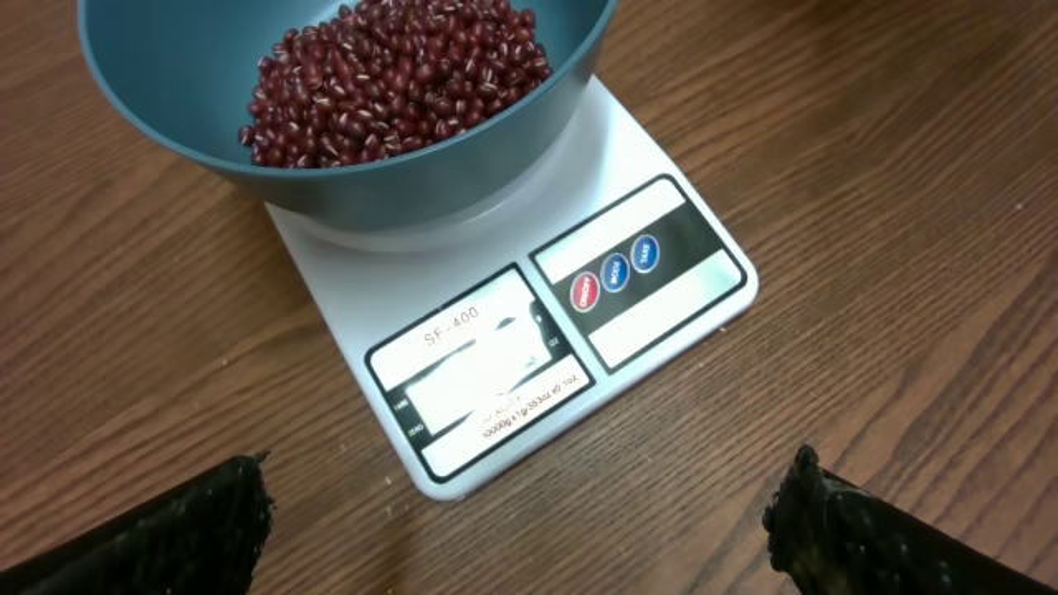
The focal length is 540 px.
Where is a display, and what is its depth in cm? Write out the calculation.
Position in the image: (475, 371)
Endpoints: (398, 421), (553, 322)
Size in the image = sqrt((553 - 398)^2 + (421 - 322)^2) = 184 px
Actual size ≈ 6.7 cm
Distance from the camera = focal length * actual size / size in the image = 540 * 6.7 / 184 = 19.7 cm
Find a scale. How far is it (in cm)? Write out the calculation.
Position in the image: (505, 311)
Endpoints: (348, 361), (678, 171)
Size in the image = sqrt((678 - 348)^2 + (361 - 171)^2) = 381 px
Actual size ≈ 15.1 cm
Distance from the camera = focal length * actual size / size in the image = 540 * 15.1 / 381 = 21.4 cm
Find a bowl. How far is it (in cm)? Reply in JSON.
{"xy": [174, 52], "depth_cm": 18.7}
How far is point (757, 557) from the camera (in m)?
0.187
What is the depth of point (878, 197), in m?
0.235
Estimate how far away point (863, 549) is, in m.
0.074
